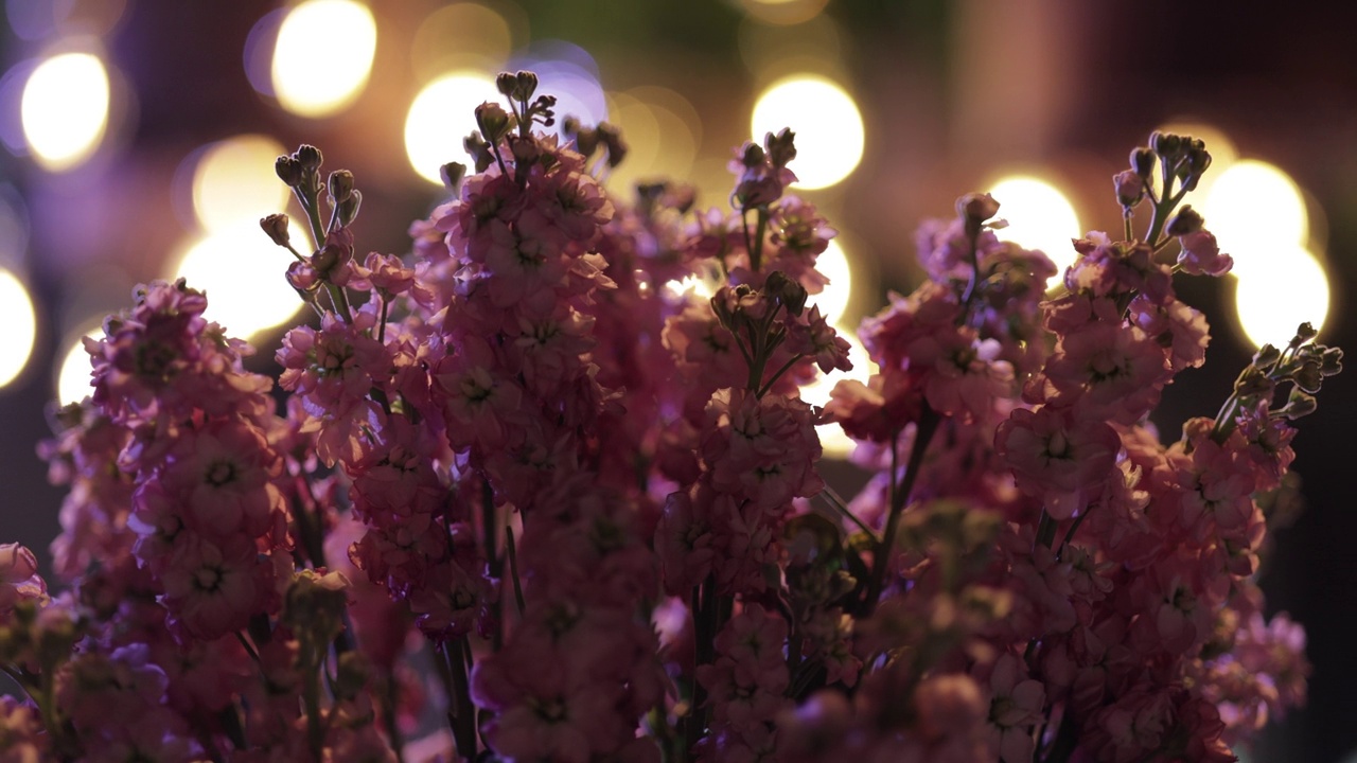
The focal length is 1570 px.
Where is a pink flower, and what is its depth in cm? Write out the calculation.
Location: (1057, 457)
Opposite edges: (999, 429), (1106, 479)
Apparent size = √((1106 − 999)² + (479 − 429)²) = 118 px
Real size ≈ 3.4 cm
Depth = focal length × real size / apparent size = 1570 × 3.4 / 118 = 45.2 cm
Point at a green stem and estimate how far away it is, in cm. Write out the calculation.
Location: (900, 502)
Opposite edges: (865, 614), (930, 407)
Apparent size = √((930 − 865)² + (614 − 407)²) = 217 px
Real size ≈ 6.8 cm
Depth = focal length × real size / apparent size = 1570 × 6.8 / 217 = 49.2 cm
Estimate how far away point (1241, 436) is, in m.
0.473
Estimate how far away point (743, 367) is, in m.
0.488
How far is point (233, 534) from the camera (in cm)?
44.2
